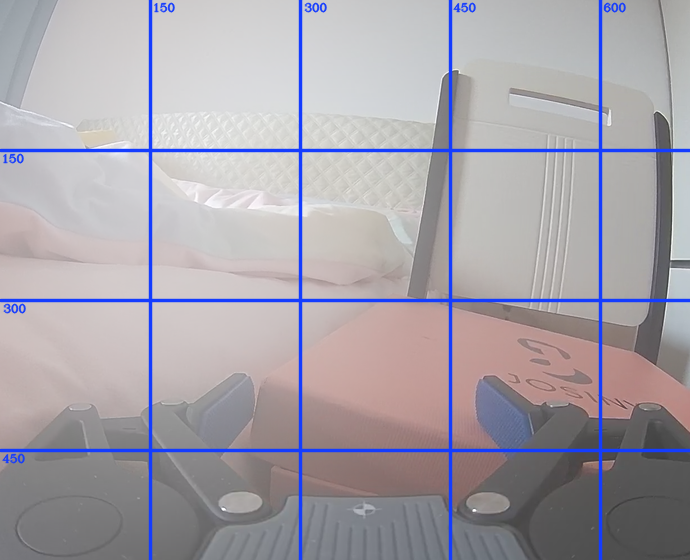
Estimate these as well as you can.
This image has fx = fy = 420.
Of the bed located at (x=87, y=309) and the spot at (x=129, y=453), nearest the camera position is the spot at (x=129, y=453).
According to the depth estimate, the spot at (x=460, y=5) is 1.264m from the camera.
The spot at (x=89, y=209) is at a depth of 0.254m.
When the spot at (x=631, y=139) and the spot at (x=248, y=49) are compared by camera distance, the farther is the spot at (x=248, y=49).
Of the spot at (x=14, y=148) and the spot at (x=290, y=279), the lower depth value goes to the spot at (x=14, y=148).
